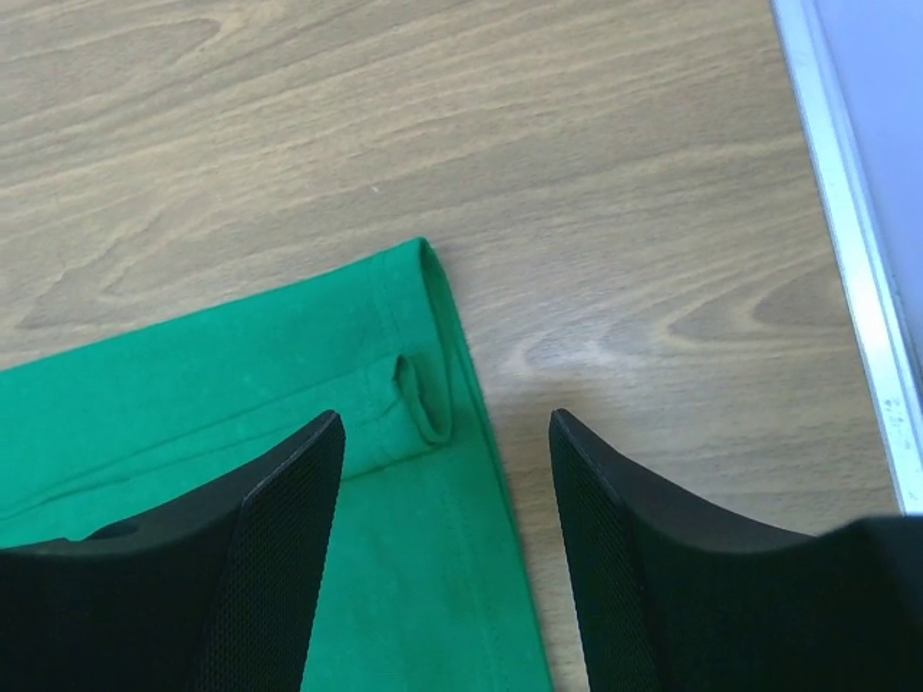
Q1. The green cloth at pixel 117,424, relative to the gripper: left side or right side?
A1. left

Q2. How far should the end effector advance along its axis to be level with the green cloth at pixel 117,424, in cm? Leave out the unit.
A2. 3.7

